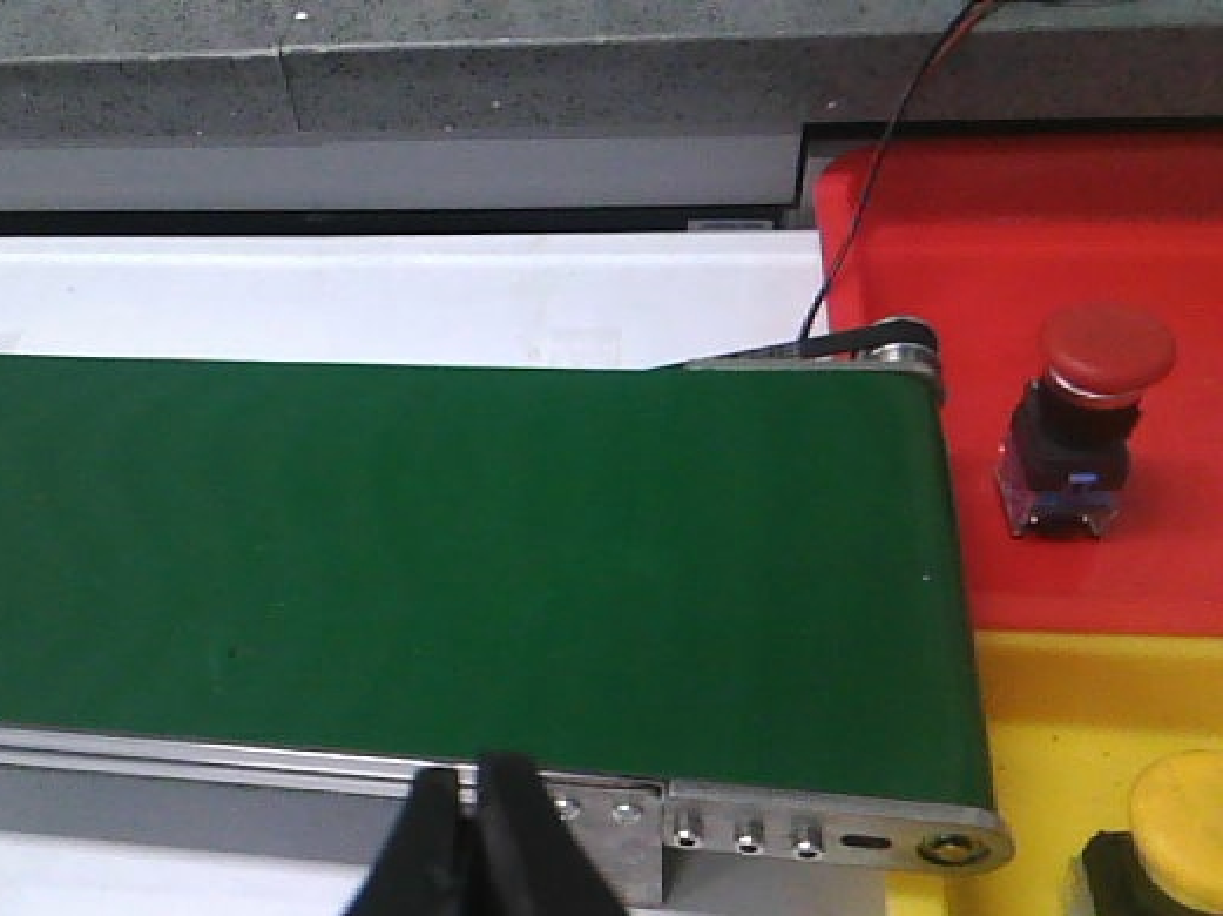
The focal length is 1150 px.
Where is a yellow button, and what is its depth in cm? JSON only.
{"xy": [1186, 834], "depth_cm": 25.5}
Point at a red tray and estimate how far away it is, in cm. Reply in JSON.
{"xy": [1038, 257], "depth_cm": 49.4}
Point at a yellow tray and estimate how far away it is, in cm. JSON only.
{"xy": [1038, 778], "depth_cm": 34.6}
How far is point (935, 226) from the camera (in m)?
0.51
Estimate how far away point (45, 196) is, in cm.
58.3
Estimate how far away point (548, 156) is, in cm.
52.2
